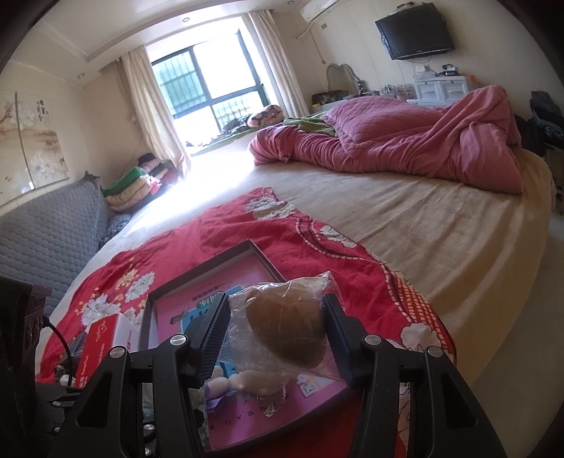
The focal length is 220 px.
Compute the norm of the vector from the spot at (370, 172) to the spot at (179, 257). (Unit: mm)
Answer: 560 millimetres
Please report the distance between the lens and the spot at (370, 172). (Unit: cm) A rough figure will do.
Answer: 55 centimetres
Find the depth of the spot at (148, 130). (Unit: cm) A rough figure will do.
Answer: 209 centimetres
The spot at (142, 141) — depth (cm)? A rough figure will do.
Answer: 219 centimetres
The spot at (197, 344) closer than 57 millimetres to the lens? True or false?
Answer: False
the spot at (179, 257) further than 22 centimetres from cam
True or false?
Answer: True
